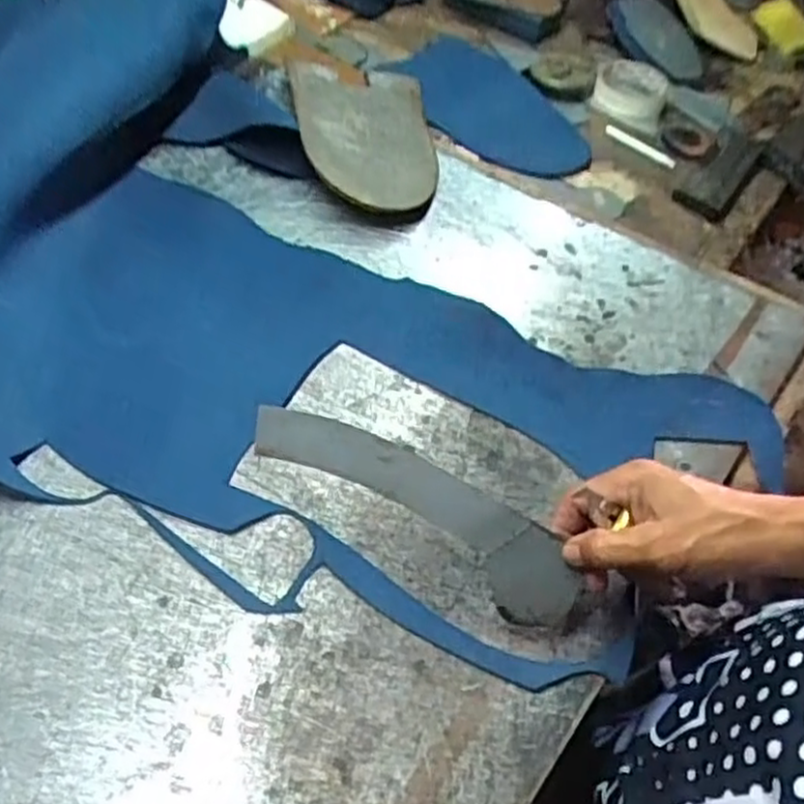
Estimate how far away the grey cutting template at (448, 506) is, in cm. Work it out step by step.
Opposite edges: (262, 404), (574, 609)
Actual span ≈ 23.0 cm
Apparent span = √((574 - 262)² + (609 - 404)²) = 373 px
Focal length ≈ 770 px
Distance = focal length · actual span / apparent span = 770 · 23.0 / 373 = 47.5 cm
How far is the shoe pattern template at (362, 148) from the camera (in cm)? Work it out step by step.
Opposite edges: (373, 71), (374, 212)
Actual span ≈ 14.4 cm
Apparent span = √((374 - 373)² + (212 - 71)²) = 141 px
Distance = focal length · actual span / apparent span = 770 · 14.4 / 141 = 78.6 cm
